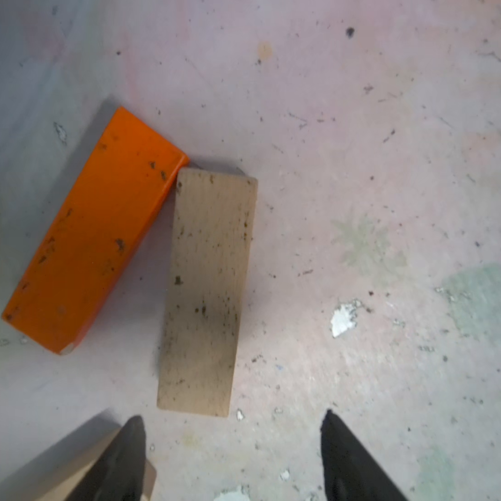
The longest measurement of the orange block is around 0.087m.
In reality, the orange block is 0.030m wide.
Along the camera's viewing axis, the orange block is 0.111m out.
